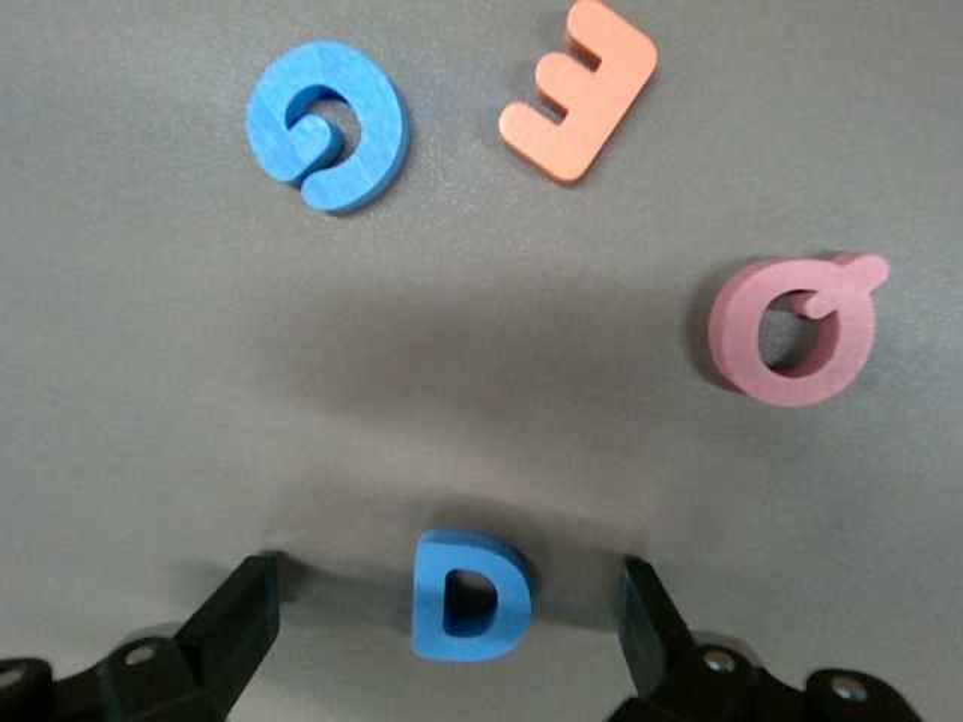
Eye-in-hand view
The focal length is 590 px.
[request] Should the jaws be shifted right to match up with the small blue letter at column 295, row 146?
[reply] no
